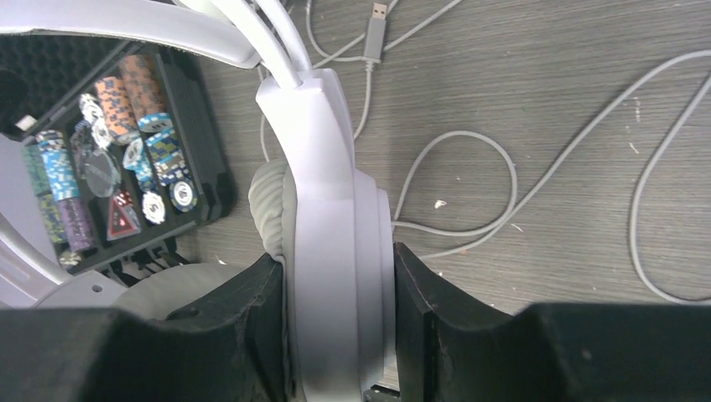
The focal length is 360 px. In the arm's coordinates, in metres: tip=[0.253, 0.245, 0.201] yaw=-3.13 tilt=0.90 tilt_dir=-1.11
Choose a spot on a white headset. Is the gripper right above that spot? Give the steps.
White headset: at (319, 208)
Where the gripper would land: (450, 208)
Error right in the picture ≈ 0.009 m, ignoring height (the point only appears left of the landing spot because of the viewpoint)
Error up in the picture ≈ 0.020 m
Picture right, in the arm's axes = (cos(yaw), sin(yaw)) = (cos(-3.13), sin(-3.13)) = (-1.000, -0.012)
Picture up, in the arm's axes = (-sin(yaw), cos(yaw)) = (0.012, -1.000)
Move = error right × picture right + error up × picture up = 0.009 × (-1.000, -0.012) + 0.020 × (0.012, -1.000) = (-0.009, -0.020) m
Goal = tip + move = (0.253, 0.245) + (-0.009, -0.020) = (0.244, 0.225) m
Length of the move = √((-0.009)² + (-0.020)²) = 0.022 m
Lined up (within 0.02 m)? 0.022 ≥ 0.02, so no
